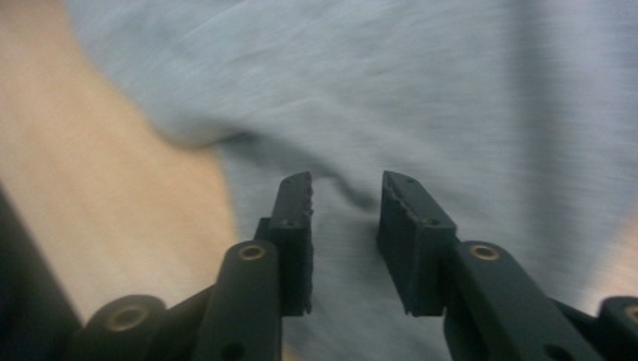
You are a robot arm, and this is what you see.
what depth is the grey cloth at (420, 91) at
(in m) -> Depth: 0.148 m.
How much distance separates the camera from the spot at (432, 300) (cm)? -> Somewhere near 7.7 cm.
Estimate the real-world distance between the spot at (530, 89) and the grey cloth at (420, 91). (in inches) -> 1.8 in
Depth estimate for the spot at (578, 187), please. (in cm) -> I'd say 11.0 cm.
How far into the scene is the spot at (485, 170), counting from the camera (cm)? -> Its depth is about 12.6 cm.
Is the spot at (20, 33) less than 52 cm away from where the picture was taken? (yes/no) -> Yes.
